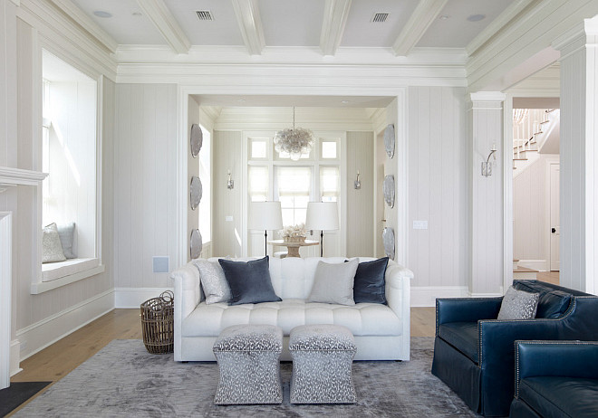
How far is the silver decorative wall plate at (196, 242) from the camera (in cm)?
594.9
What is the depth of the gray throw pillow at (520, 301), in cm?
288.7
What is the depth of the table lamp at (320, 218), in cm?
460.5
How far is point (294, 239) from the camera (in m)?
6.008
